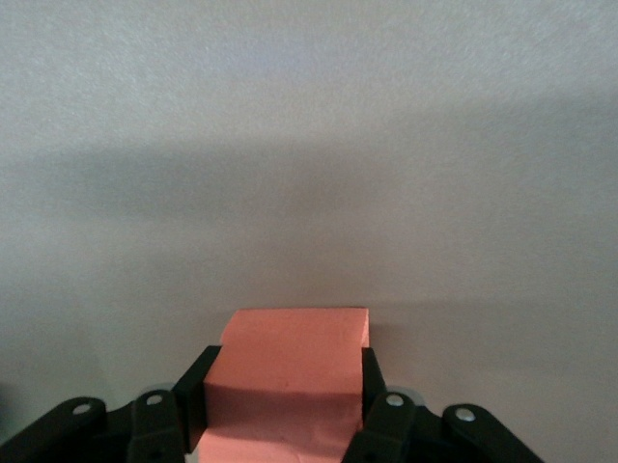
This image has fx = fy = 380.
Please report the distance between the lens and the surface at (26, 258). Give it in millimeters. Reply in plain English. The estimated depth of the surface at (26, 258) from the camera is 185 mm.
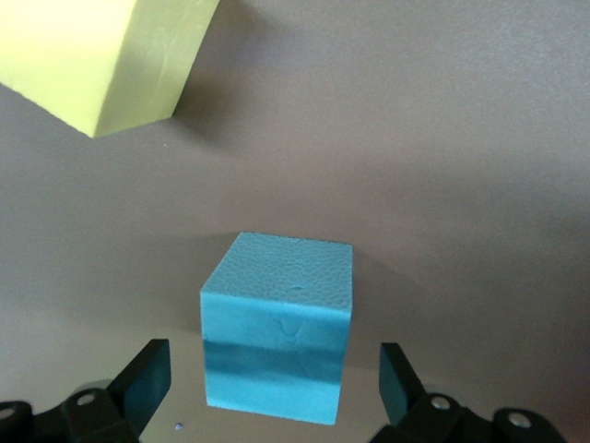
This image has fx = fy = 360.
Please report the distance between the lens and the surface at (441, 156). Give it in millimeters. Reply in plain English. The estimated depth of the surface at (441, 156) from the camera is 163 mm.
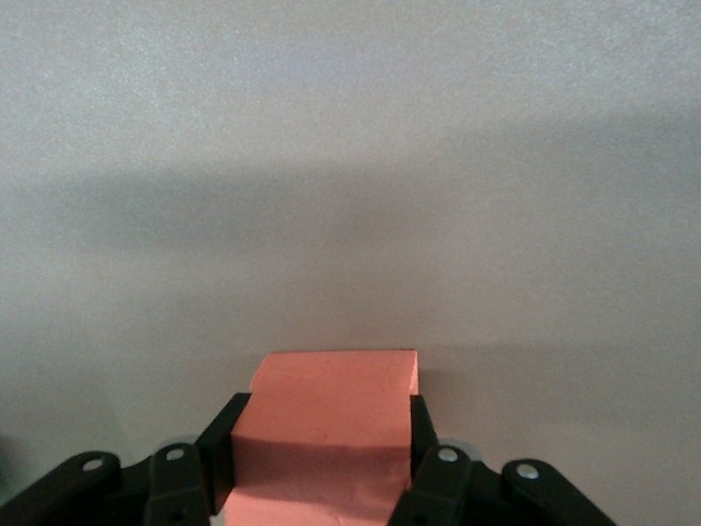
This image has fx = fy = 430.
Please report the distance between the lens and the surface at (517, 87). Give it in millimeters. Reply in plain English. The estimated depth of the surface at (517, 87) from the camera is 132 mm.
